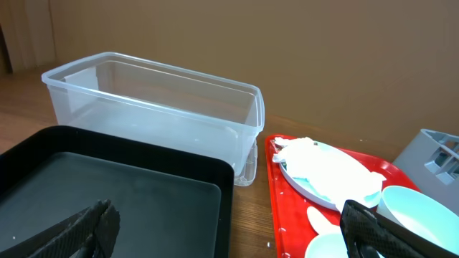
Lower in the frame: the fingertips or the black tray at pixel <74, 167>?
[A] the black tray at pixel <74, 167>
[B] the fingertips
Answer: B
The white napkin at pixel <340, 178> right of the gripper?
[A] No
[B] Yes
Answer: B
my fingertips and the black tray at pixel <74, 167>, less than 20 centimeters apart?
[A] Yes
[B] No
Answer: B
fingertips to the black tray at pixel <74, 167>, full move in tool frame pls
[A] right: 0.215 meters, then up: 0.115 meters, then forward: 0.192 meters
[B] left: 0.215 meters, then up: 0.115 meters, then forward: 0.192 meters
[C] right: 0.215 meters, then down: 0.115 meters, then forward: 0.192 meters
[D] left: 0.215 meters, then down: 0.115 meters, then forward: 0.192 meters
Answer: D
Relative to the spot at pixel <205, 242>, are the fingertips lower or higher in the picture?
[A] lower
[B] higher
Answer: B
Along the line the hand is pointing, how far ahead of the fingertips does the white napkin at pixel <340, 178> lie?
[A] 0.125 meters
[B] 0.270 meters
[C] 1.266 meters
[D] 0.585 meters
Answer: B
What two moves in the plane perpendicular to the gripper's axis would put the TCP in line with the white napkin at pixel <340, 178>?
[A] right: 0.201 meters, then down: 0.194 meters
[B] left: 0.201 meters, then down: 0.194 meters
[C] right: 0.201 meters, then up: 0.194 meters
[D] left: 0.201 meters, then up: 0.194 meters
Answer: A
